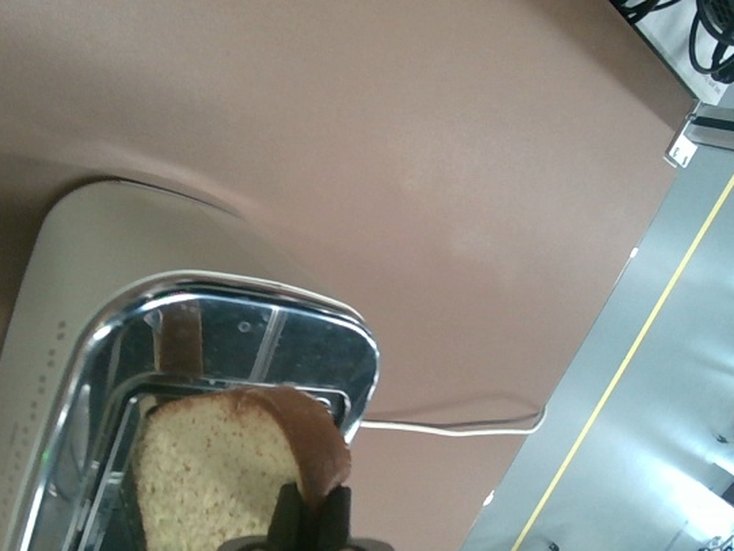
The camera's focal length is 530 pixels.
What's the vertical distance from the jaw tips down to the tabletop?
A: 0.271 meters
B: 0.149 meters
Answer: A
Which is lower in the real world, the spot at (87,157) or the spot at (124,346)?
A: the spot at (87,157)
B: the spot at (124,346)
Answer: A
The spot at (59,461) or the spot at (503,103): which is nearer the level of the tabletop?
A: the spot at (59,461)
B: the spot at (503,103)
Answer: B
